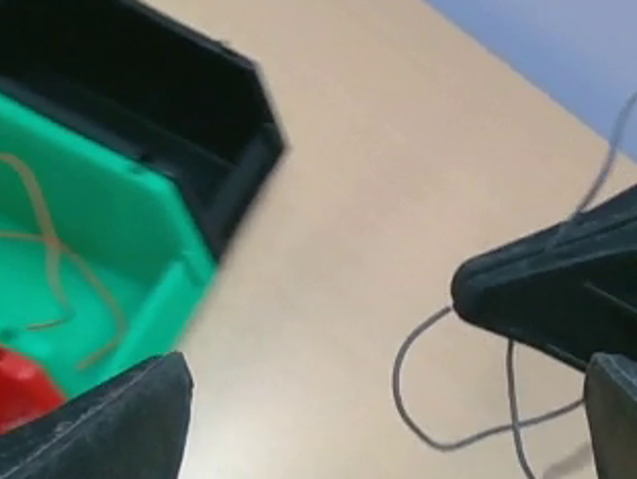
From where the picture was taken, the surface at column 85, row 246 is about 45.5 cm away.
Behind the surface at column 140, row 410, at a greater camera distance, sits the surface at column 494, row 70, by 62.9 cm.
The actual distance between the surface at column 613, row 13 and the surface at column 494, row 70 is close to 12.0 cm.
